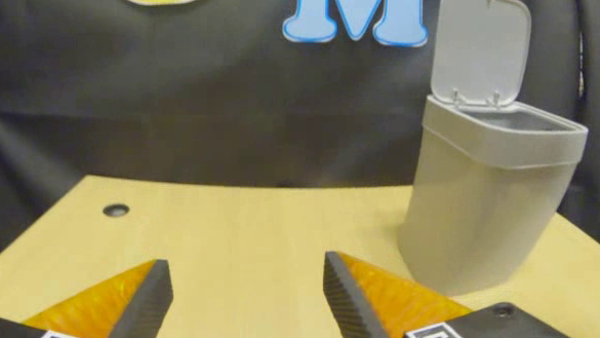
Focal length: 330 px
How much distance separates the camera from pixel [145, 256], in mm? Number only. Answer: 474
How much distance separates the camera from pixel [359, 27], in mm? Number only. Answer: 624
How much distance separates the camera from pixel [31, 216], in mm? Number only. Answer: 716
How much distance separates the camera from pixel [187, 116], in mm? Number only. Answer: 657
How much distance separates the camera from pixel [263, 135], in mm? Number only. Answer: 703
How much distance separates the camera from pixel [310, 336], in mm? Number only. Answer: 365
